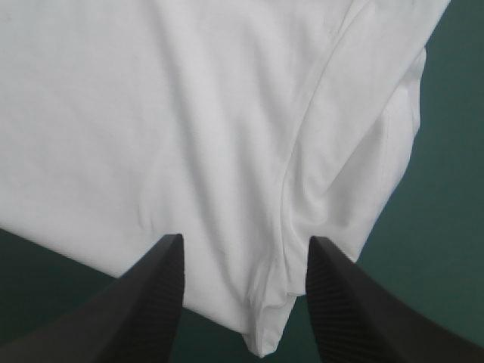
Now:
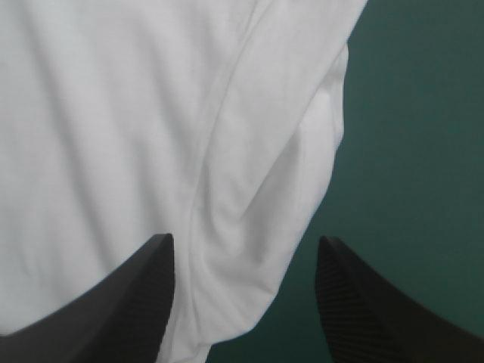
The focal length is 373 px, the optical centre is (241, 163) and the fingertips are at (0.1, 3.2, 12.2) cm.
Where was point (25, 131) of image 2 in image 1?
[149, 111]
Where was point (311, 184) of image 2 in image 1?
[393, 162]
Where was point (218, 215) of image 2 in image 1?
[306, 185]
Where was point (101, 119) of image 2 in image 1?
[211, 103]
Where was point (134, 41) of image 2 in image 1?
[241, 40]
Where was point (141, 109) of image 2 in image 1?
[245, 96]
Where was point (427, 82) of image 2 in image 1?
out of view
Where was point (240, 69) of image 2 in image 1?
[332, 64]
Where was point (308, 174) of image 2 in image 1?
[390, 154]
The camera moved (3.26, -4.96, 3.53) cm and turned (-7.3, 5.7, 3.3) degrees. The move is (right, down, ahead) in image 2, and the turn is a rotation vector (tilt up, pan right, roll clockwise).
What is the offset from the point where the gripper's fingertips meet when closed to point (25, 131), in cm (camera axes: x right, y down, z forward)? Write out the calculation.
Match in image 1: (149, 111)
Lens distortion: small
Corrected for the turn = (149, 111) rotated by (7.3, -5.7, -3.3) degrees = (101, 66)
Disparity in x = 101 − 25 = 76 px
Pixels from centre = 101 − 241 = -140 px
Depth = (focal length × move right − pixels from centre × move ahead) / disparity = (373 × 3.26 − (-140) × 3.53) / 76 = (1215.98 − (-494.2)) / 76 = 1710.18 / 76 = 22.5 cm
Right of the camera = (x − centre x) × depth / focal length = (25 − 241) × 22.5 / 373 = -13.0 cm
Down from the camera = (y − centre y) × depth / focal length = (131 − 163) × 22.5 / 373 = -1.9 cm
Offset = (right, down, depth) − fingertips = (-13.0, -1.9, 22.5) − (0.1, 3.2, 12.2) = (-13.1, -5.1, 10.3) cm
Would the fingertips close on that exact spot? no
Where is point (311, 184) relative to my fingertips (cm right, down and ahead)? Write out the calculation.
Match in image 1: (393, 162)
Lens distortion: small
Corrected for the turn = (393, 162) rotated by (7.3, -5.7, -3.3) degrees = (351, 108)
Disparity in y = 108 − 184 = -76 px
Pixels from centre = 108 − 163 = -55 px
Depth = (focal length × move down − pixels from centre × move ahead) / disparity = (373 × (-4.96) − (-55) × 3.53) / (-76) = (-1850.08 − (-194.15)) / (-76) = -1655.93 / (-76) = 21.8 cm
Right of the camera = (x − centre x) × depth / focal length = (311 − 241) × 21.8 / 373 = 4.1 cm
Down from the camera = (y − centre y) × depth / focal length = (184 − 163) × 21.8 / 373 = 1.2 cm
Offset = (right, down, depth) − fingertips = (4.1, 1.2, 21.8) − (0.1, 3.2, 12.2) = (4.0, -2.0, 9.6) cm
Would the fingertips close on that exact spot? no
